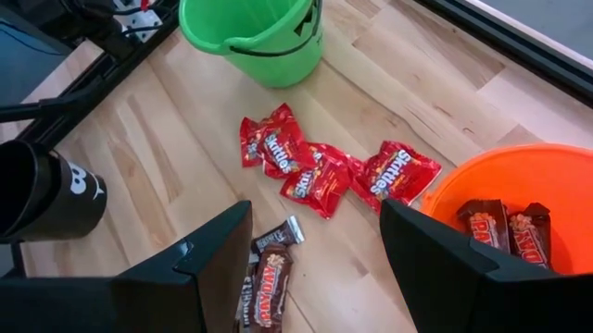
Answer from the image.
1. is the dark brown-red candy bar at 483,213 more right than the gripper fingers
Yes.
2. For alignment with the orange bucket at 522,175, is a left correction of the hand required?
No.
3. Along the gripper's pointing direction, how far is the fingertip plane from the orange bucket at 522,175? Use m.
Approx. 0.113 meters.
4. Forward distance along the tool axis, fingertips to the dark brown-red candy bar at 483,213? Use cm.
Approx. 13.3 centimeters.
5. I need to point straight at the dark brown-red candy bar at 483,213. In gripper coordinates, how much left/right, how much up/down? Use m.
0.153 meters right, 0.076 meters down.
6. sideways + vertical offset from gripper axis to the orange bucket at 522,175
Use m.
0.161 meters right, 0.032 meters down.
